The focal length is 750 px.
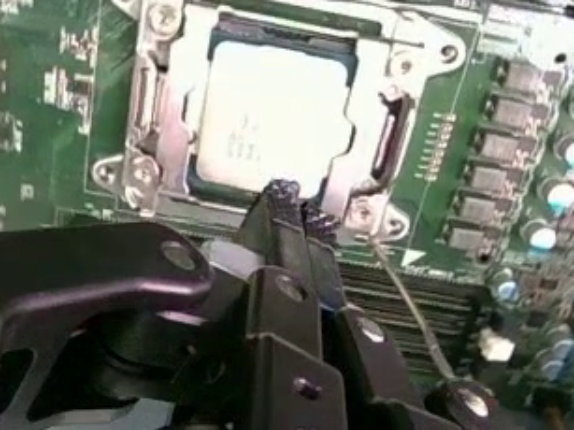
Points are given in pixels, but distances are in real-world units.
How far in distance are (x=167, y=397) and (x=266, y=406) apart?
0.030 meters

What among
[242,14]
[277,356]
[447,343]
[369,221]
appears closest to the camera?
[277,356]

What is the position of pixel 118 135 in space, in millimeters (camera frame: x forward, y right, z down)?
(231, -52, -24)

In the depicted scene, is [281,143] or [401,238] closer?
[281,143]

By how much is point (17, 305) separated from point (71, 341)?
0.071 ft

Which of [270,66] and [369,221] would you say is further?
[369,221]

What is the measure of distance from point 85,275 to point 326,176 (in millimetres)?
142

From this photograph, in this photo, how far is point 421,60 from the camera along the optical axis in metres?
0.219

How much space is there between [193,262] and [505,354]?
0.531ft

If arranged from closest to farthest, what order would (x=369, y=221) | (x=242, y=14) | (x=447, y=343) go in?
(x=242, y=14) < (x=369, y=221) < (x=447, y=343)

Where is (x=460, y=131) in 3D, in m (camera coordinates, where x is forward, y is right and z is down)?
(0.232, 0.052, -0.025)

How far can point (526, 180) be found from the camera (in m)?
0.239

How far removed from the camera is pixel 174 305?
106mm

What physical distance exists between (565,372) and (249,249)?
6.65 inches

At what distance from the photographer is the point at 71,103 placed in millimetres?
227

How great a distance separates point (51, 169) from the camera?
0.771 feet

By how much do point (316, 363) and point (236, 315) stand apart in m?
0.020

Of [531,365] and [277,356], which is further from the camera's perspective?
[531,365]

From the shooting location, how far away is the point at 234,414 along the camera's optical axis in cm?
8.7

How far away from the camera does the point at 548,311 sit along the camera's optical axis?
0.849 ft

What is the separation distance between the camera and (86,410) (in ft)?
0.333

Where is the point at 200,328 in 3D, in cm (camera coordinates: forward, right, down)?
(10.9, -1.3, 1.7)

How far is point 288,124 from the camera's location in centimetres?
22.2
